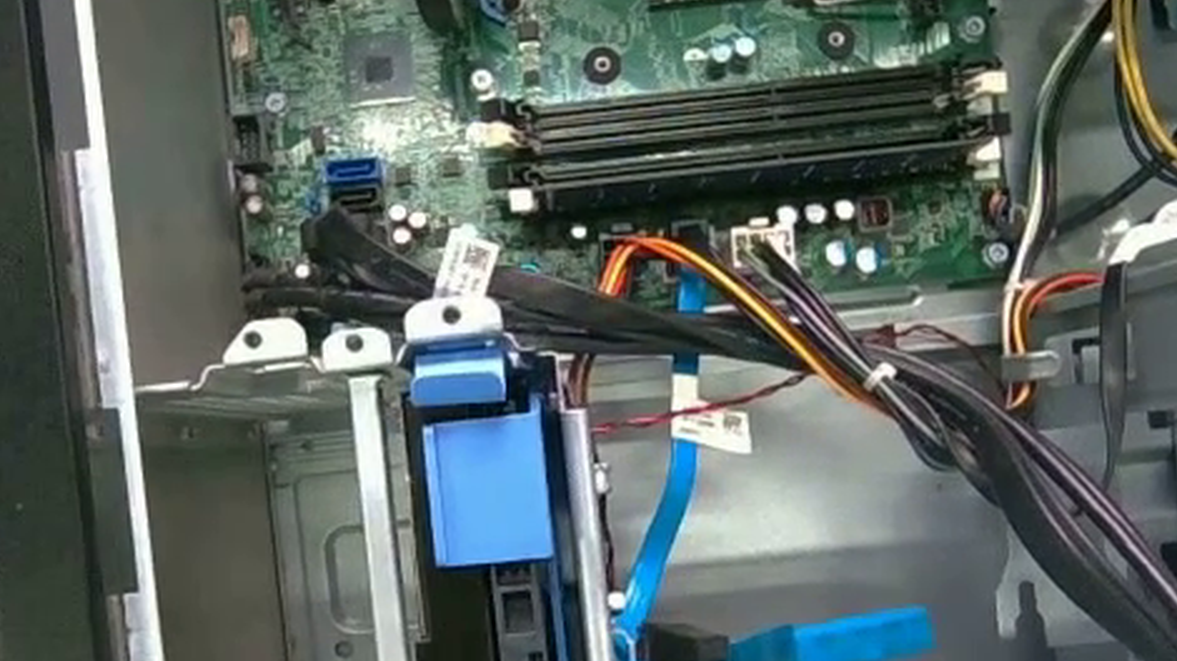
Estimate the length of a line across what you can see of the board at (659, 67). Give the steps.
Actual size: about 21.1 cm
Edge pixels: (229, 67), (895, 67)
Size in pixels = 895 - 229 = 666 px
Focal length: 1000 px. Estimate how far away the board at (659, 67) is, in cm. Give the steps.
Distance from the camera = focal length * actual size / size in pixels = 1000 * 21.1 / 666 = 31.7 cm
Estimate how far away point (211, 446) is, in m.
0.275
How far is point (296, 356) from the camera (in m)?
0.177
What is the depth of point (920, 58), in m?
0.314
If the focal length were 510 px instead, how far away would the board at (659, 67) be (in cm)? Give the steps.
Distance from the camera = focal length * actual size / size in pixels = 510 * 21.1 / 666 = 16.2 cm
